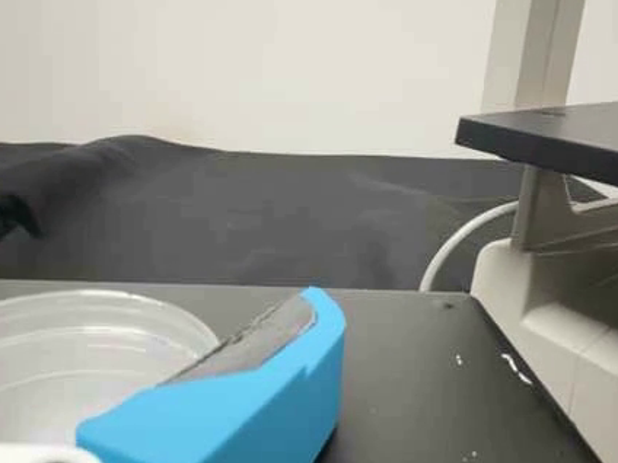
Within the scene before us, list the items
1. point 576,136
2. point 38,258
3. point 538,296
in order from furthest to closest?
point 38,258 > point 538,296 > point 576,136

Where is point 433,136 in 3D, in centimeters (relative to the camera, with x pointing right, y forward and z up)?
(20.9, 108.0, 16.1)

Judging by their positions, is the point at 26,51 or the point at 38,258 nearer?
the point at 38,258

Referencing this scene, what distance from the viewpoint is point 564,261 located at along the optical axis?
0.310 meters

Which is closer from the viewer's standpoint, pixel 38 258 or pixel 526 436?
pixel 526 436

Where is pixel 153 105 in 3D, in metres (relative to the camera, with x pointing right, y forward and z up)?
(-0.270, 1.099, 0.220)

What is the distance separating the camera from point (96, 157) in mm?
795

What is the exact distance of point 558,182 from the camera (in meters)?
0.307

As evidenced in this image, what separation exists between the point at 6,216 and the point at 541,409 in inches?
23.14

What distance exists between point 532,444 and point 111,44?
1.042 metres

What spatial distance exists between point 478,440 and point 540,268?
0.500ft

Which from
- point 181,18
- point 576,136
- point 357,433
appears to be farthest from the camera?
point 181,18

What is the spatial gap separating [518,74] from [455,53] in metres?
0.740

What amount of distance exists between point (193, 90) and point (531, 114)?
86.8 centimetres

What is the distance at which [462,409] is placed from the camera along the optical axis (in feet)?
0.600

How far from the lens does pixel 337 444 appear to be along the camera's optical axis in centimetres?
16.6

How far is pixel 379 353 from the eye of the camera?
20.9 centimetres

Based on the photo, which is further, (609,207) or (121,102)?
(121,102)

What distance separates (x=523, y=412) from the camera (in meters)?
0.183

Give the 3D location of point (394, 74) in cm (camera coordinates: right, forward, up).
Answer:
(13.9, 104.8, 25.6)

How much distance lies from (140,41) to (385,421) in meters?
1.003

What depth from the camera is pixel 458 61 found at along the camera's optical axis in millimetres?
1031

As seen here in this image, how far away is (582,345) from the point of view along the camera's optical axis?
11.32 inches
